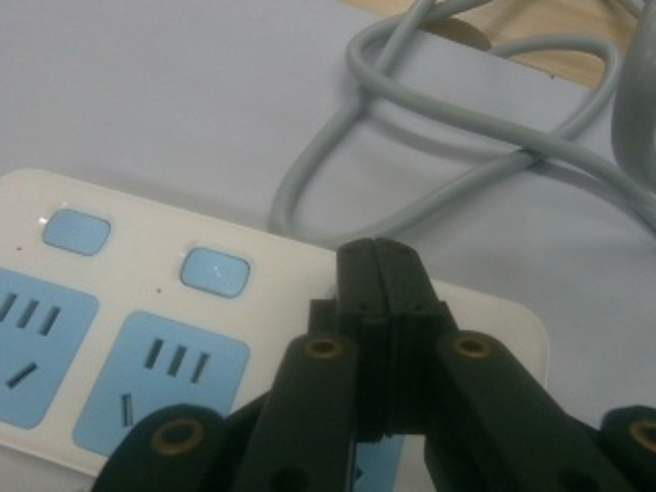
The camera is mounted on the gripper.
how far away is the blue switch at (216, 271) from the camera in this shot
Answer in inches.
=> about 4.8 in
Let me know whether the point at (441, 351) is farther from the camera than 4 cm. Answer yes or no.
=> yes
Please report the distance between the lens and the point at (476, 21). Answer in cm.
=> about 23.0 cm
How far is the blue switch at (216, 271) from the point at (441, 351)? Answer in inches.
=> about 2.8 in
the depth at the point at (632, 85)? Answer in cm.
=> about 7.9 cm
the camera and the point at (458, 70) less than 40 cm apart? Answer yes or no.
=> yes
